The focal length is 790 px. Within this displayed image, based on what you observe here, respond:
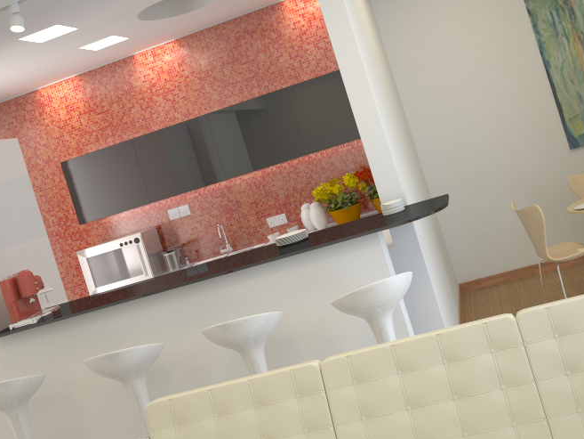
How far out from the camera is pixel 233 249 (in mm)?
7968

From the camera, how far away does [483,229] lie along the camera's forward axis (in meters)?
7.44

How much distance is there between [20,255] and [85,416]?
4.82ft

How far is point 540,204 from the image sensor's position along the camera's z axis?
24.0 feet

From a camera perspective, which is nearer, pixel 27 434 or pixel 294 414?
pixel 294 414

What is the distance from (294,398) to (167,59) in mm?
5313

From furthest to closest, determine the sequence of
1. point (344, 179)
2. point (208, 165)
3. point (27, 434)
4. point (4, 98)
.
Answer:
point (4, 98) > point (208, 165) > point (344, 179) > point (27, 434)

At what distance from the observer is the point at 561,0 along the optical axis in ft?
22.9

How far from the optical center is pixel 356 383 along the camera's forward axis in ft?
10.4

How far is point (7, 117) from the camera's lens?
27.1 ft

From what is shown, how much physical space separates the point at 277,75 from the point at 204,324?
350 centimetres

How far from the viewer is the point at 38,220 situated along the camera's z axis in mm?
6230

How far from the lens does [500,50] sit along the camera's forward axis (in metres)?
7.17

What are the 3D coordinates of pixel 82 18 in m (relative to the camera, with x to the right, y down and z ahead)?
(-1.59, -1.52, 5.83)

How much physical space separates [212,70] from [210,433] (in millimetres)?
5064

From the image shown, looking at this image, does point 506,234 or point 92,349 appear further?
point 506,234

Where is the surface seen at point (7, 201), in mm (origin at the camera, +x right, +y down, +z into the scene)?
(-2141, -134, 5887)

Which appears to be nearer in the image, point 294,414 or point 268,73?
point 294,414

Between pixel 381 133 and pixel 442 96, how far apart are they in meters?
2.52

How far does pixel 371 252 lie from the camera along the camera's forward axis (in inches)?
178

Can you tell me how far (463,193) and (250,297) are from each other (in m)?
3.37

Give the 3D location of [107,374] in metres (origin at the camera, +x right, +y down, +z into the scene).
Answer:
(-1.02, 0.85, 4.40)

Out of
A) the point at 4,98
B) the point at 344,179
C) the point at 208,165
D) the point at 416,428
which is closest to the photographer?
the point at 416,428
